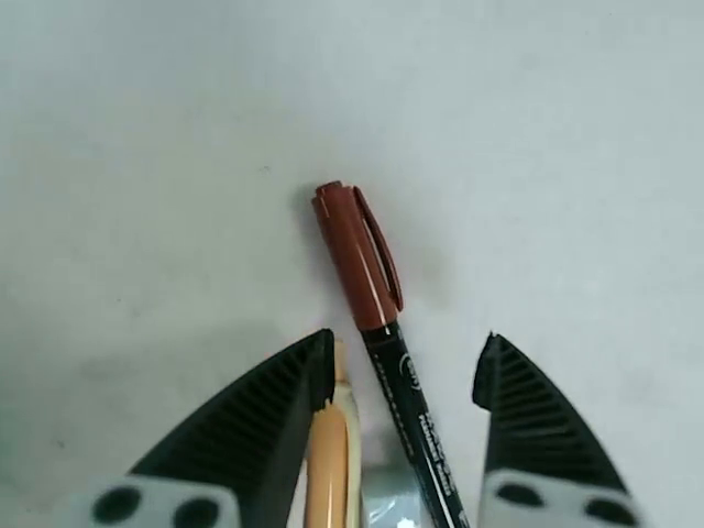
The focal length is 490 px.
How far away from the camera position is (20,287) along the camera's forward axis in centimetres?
13.6

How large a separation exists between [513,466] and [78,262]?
0.400 ft

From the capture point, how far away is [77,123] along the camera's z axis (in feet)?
0.448

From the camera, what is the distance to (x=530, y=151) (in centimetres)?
15.0

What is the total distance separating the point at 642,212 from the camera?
155 mm

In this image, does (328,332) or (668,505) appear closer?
(328,332)

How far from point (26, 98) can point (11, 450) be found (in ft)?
0.318

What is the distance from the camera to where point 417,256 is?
0.147 meters

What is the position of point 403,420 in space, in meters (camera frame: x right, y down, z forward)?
(0.011, 0.044, 0.139)

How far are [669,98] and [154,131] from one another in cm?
15.5

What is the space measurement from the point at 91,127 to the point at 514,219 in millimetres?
123

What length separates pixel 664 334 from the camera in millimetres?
157

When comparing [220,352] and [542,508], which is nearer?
[542,508]

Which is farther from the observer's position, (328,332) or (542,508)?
(328,332)

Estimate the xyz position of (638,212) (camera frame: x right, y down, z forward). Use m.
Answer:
(0.085, -0.016, 0.155)

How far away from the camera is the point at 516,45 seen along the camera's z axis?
14.9 cm

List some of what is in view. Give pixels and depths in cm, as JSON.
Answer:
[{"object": "brown-capped pen", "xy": [363, 259], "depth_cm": 13.3}, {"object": "orange pencil", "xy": [329, 450], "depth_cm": 13.7}]

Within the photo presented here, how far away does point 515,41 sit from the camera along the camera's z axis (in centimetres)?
14.9
